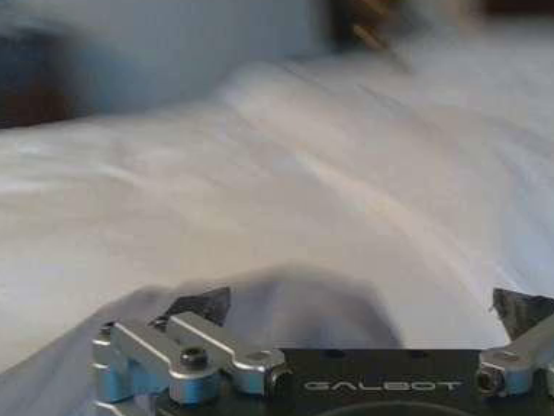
Please compute the straight-line distance between the surface at (71,302) and the surface at (48,315).
approx 0.9 inches

What distance separates the surface at (71,302) from the camera?
About 23.0 inches from the camera.

Tell me the distance from the viewpoint to the surface at (540,284).
Close to 16.7 inches.

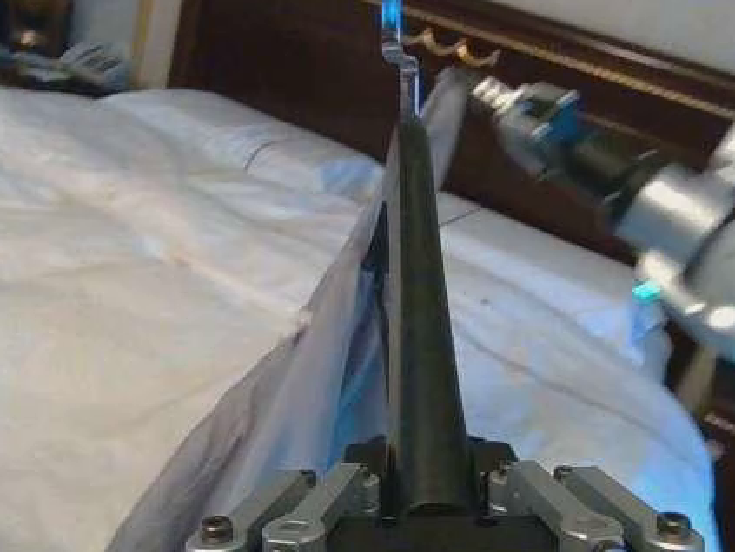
Please compute the straight-line distance between the surface at (532,250) and the surface at (19,276).
approx 43.2 inches

What distance separates the surface at (19,276) from the camera?
About 36.7 inches from the camera.

Tell me the distance from the viewpoint to the surface at (28,223).
Close to 42.6 inches.

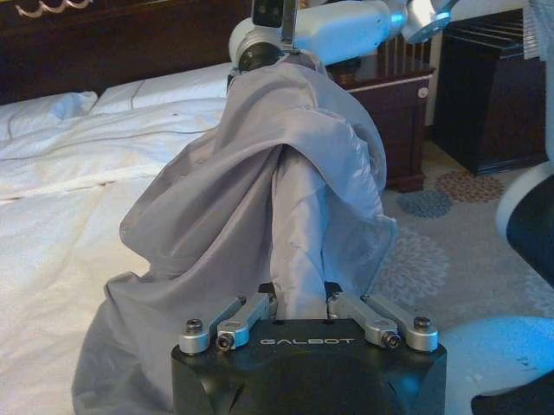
Please compute the straight-line distance between the surface at (467,185) and the surface at (97,75).
approx 77.7 inches

What distance separates the surface at (501,90) from the camera?
About 59.2 inches from the camera.

Tell me the distance from the viewpoint to the surface at (36,80).
Close to 68.4 inches.

